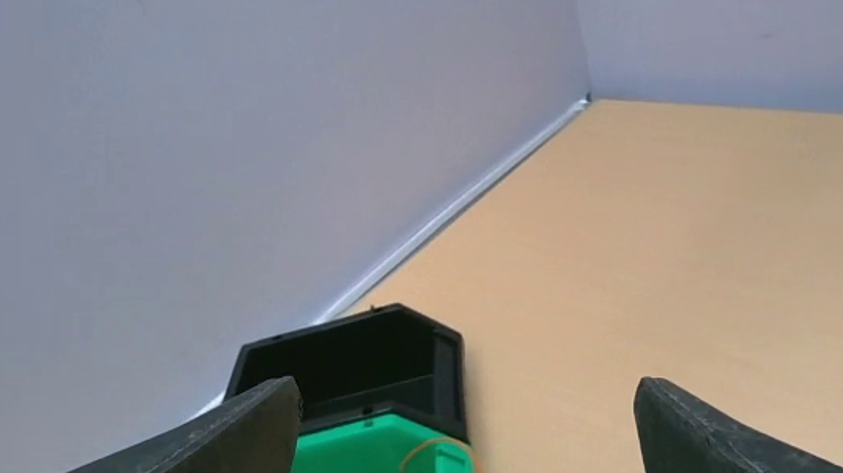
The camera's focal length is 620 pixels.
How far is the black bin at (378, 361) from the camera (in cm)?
48.6
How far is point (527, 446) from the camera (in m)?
0.46
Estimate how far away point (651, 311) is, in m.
0.54
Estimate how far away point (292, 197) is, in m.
0.61
